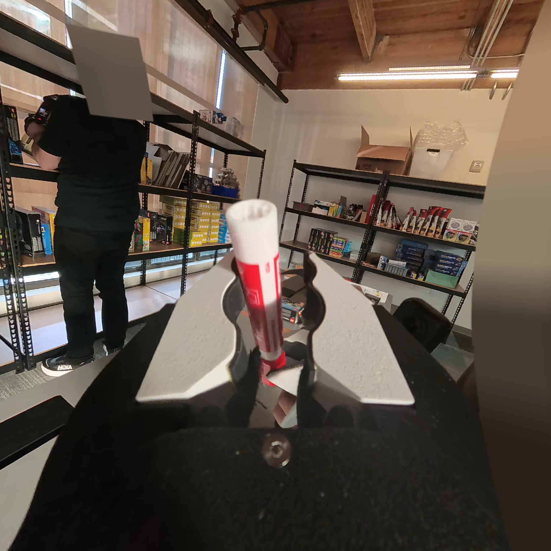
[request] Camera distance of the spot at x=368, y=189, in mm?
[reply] Approximately 3661 mm.
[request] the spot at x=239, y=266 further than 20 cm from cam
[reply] no
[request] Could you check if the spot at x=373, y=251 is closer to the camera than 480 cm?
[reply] yes
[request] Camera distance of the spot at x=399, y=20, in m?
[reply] Approximately 2.944 m.
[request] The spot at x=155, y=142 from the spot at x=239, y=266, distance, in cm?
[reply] About 301.0 cm apart.
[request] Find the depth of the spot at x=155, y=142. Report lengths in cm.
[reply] Close to 251.4 cm.
